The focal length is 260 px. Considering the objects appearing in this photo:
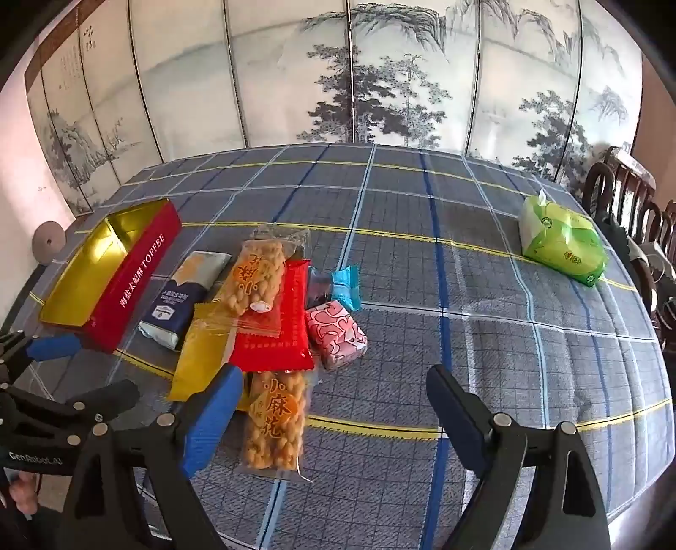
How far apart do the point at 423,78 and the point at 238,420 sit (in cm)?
109.9

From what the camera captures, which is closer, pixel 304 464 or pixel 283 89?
pixel 304 464

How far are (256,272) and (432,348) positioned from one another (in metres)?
0.154

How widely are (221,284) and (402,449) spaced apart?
0.228m

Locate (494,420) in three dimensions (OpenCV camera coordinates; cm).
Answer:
(5.3, 4.2, 6.5)

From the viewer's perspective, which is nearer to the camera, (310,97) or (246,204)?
(246,204)

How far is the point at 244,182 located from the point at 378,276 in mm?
323

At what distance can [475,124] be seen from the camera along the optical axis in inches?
30.60

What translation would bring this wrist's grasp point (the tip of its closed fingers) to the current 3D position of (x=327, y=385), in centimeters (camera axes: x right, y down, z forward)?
(-0.5, 3.2, 5.6)

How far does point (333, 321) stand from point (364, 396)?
0.060 m

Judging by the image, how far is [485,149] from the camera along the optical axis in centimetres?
85.4

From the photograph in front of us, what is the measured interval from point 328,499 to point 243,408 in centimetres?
8.7

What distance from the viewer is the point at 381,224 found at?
1.026 ft

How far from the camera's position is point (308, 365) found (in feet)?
0.568

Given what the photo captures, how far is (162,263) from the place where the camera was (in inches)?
11.45

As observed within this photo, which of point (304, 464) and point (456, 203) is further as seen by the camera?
point (456, 203)

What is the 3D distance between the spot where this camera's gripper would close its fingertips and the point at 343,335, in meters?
0.058

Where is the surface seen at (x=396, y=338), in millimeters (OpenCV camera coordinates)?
(53, 38, 209)

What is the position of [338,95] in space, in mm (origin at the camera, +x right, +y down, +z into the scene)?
(19, -739, 772)

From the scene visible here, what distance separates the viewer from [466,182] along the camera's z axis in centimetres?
39.9

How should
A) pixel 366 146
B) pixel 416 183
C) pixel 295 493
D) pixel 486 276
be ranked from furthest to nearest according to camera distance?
pixel 366 146 → pixel 416 183 → pixel 486 276 → pixel 295 493

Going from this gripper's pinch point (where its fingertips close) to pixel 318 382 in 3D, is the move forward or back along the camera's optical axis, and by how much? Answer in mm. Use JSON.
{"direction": "forward", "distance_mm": 56}

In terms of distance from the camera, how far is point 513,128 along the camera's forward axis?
725mm

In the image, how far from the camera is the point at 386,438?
0.156 m

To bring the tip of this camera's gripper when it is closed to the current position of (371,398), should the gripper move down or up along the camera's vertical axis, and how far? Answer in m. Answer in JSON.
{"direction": "down", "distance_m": 0.040}

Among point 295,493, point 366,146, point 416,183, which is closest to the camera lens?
point 295,493

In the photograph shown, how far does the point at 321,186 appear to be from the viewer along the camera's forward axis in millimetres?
385
